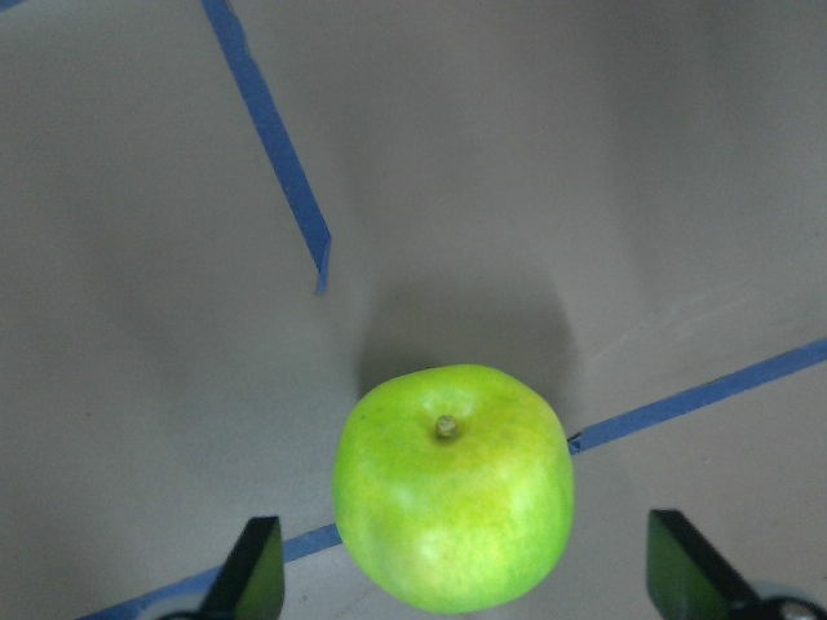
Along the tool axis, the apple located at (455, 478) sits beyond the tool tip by 1.9 cm.
